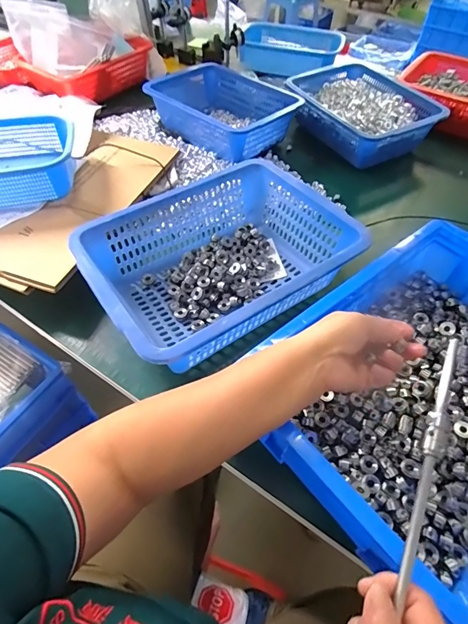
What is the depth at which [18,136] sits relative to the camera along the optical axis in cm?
69.9

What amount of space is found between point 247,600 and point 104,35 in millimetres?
1262

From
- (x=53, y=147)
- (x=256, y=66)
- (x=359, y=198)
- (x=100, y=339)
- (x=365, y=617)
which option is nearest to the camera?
(x=365, y=617)

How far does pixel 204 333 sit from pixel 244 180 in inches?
13.38

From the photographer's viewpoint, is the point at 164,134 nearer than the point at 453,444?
No

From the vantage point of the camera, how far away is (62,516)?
258 millimetres

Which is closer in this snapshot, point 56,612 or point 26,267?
point 56,612

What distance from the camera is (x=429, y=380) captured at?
48.8cm

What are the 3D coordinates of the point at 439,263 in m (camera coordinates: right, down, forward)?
(0.318, -0.075, 0.577)

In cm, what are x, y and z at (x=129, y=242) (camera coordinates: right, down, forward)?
(-16.4, -10.9, 58.6)

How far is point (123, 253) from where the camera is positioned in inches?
23.16

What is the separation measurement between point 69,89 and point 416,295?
2.996ft

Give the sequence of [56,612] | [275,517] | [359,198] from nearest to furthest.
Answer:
1. [56,612]
2. [359,198]
3. [275,517]

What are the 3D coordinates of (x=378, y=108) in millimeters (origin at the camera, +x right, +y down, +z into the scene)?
(323, -454, 834)

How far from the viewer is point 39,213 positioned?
2.069ft

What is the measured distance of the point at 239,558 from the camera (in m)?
0.934

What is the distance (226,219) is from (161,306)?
7.87 inches

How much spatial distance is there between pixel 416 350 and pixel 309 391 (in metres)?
0.134

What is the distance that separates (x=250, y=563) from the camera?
2.948 ft

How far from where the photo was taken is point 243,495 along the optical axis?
3.441 feet

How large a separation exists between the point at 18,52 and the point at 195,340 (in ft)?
3.215

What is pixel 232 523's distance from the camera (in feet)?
3.338
